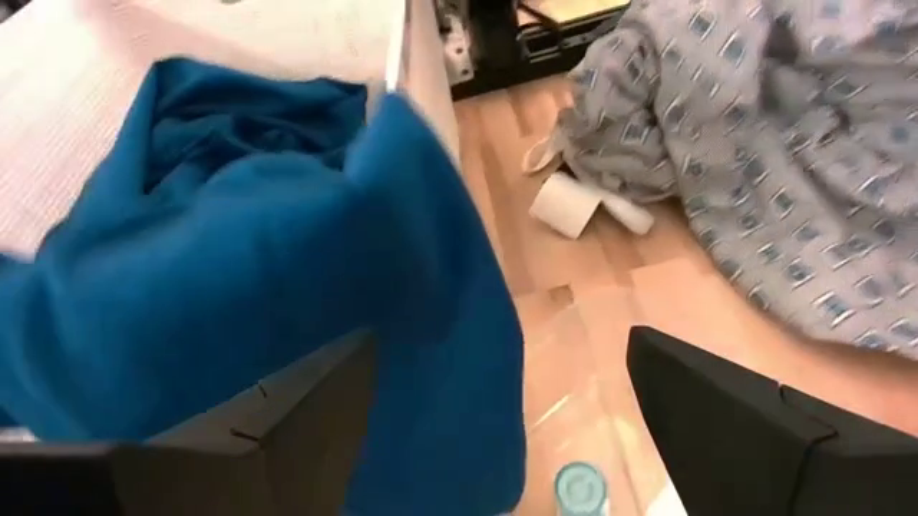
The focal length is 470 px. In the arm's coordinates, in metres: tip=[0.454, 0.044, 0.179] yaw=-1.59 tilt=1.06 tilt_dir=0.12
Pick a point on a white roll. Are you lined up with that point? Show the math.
White roll: pixel (565, 205)
Going straight down, the gripper lands at: (566, 514)
Offset right in the picture ≈ 0.029 m
Offset up in the picture ≈ 0.213 m
Picture right, in the arm's axes = (cos(yaw), sin(yaw)) = (cos(-1.59), sin(-1.59)) = (-0.019, -1.000)
Picture up, in the arm's axes = (-sin(yaw), cos(yaw)) = (1.000, -0.019)
Move = offset right × picture right + offset up × picture up = 0.029 × (-0.019, -1.000) + 0.213 × (1.000, -0.019) = (0.212, -0.033) m
New position = tip + move = (0.454, 0.044) + (0.212, -0.033) = (0.666, 0.011) m
Distance to move = √(0.212² + (-0.033)²) = 0.215 m
Lined up (within 0.02 m)? 0.215 ≥ 0.02, so no
